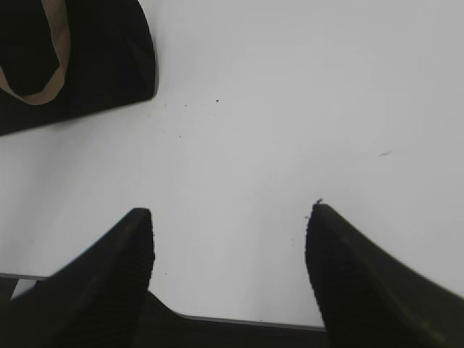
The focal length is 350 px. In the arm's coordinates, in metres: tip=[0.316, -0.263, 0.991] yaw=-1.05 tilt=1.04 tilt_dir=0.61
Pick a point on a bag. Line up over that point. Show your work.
Bag: at (95, 65)
Where the gripper would land: (265, 339)
Gap right in the image ≈ -0.189 m
Gap up in the image ≈ 0.309 m
Image right, in the arm's axes = (cos(yaw), sin(yaw)) = (cos(-1.05), sin(-1.05)) = (0.498, -0.867)
Image up, in the arm's axes = (-sin(yaw), cos(yaw)) = (0.867, 0.498)
Move = gap right · image right + gap up · image up = -0.189 · (0.498, -0.867) + 0.309 · (0.867, 0.498) = (0.174, 0.318) m
Goal = tip + move = (0.316, -0.263) + (0.174, 0.318) = (0.490, 0.055) m
Length of the move = √(0.174² + 0.318²) = 0.362 m
Already lined up (within 0.02 m)? 0.362 ≥ 0.02, so no
